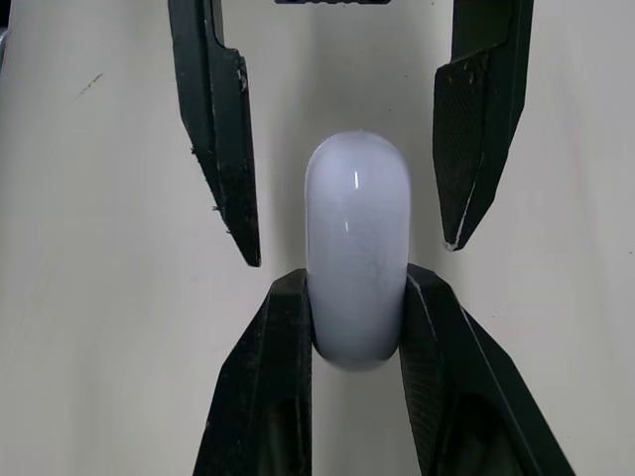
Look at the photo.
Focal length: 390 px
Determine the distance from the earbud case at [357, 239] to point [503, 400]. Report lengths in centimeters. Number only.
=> 3.6
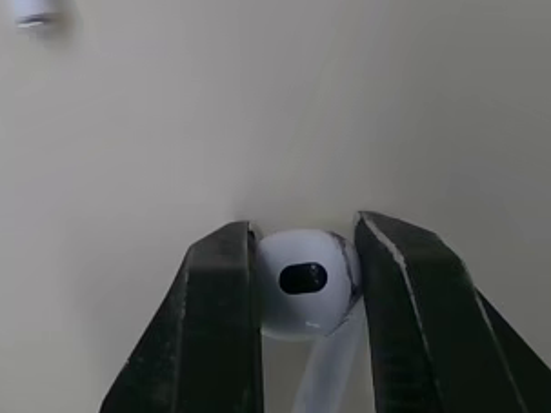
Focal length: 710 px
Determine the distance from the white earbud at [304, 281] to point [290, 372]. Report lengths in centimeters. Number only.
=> 2.1
